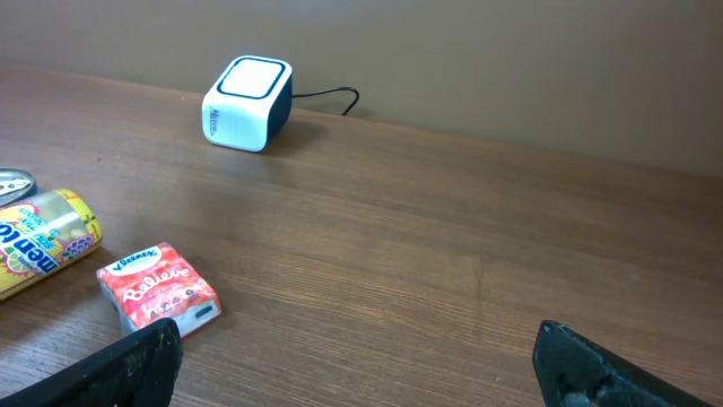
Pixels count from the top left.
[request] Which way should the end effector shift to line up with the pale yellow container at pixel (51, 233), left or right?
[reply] Left.
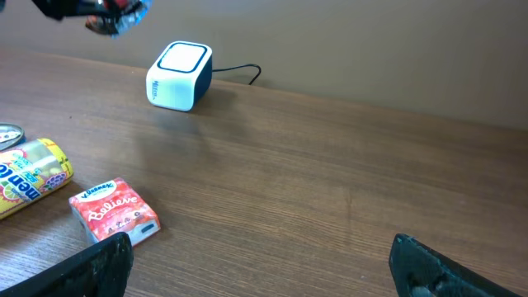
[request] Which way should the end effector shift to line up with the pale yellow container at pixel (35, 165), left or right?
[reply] Left.
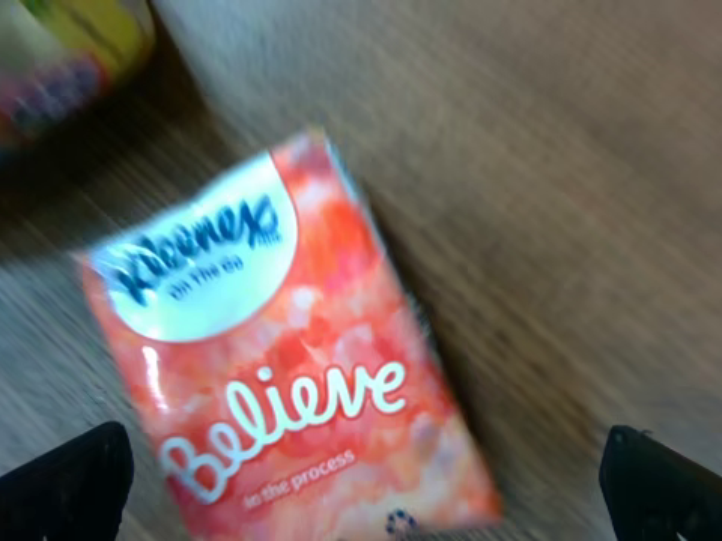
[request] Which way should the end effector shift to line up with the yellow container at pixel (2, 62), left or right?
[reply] Left.
